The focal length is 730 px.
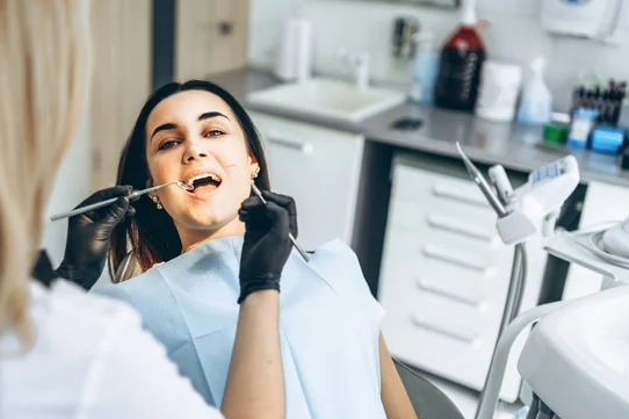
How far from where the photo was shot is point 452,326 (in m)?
2.36

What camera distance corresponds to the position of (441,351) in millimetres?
2411

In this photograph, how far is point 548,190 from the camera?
4.33 feet

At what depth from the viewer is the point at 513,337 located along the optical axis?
48.6 inches

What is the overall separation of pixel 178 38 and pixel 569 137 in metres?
1.66

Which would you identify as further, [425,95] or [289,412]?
[425,95]

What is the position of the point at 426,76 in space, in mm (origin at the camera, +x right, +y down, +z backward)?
(419, -500, -2729)

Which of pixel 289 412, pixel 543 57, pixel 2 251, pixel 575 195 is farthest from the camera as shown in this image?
pixel 543 57

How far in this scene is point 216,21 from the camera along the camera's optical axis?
3.12 metres

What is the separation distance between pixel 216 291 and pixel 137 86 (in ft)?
7.15

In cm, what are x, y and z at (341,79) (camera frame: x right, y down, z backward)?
(11, -53, -297)

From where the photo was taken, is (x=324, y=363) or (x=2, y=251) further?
(x=324, y=363)

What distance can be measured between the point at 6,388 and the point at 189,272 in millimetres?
522

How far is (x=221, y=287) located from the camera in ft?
3.91

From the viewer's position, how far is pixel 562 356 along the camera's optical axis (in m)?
0.97

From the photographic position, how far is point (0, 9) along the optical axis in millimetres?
656

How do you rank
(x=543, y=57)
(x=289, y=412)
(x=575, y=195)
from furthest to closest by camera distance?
(x=543, y=57) → (x=575, y=195) → (x=289, y=412)

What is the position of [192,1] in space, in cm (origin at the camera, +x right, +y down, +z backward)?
(-52, -88, -306)

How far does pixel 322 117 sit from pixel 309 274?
1.19 metres

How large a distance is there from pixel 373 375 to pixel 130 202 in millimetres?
505

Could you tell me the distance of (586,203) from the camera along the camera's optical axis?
6.83 ft

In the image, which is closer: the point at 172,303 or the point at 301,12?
the point at 172,303

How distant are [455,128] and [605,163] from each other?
491mm
